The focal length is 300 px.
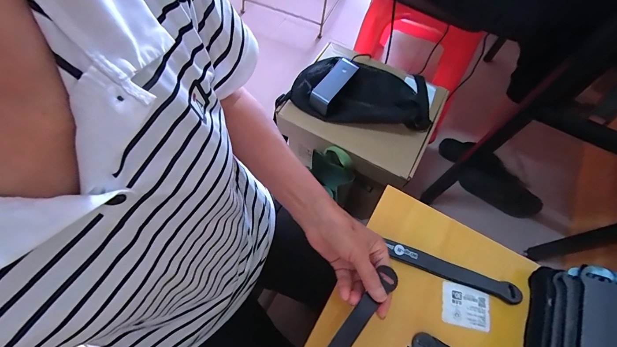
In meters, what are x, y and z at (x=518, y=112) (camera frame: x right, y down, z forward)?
(0.608, -0.176, 0.860)

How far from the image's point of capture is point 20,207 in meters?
0.142

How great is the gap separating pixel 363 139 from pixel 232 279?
1.298ft

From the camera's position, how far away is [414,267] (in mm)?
388

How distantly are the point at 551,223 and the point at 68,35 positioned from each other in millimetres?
1308

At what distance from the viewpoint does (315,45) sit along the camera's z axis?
1325 mm

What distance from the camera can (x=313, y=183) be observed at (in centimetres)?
34.8

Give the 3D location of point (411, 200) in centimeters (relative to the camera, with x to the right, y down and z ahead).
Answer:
(15.1, 4.0, 43.5)

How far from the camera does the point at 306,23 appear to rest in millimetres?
1350

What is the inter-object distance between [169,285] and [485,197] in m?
1.026

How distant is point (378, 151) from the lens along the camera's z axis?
0.631 metres

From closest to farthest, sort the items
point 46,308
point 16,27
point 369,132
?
point 16,27, point 46,308, point 369,132

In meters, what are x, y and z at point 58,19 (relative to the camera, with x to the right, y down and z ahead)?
(-0.119, -0.073, 0.141)

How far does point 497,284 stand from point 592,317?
3.52 inches

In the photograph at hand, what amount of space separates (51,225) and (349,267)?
28.2 centimetres

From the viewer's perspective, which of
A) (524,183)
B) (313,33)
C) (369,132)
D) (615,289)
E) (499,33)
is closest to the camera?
(615,289)

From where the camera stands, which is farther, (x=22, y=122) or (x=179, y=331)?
(x=179, y=331)

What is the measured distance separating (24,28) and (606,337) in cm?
53.1

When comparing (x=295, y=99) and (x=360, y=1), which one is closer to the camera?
(x=295, y=99)

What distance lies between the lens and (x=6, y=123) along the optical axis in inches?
5.38

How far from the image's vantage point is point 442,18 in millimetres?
753

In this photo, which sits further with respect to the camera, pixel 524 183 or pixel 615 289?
pixel 524 183

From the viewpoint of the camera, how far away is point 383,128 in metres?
0.659
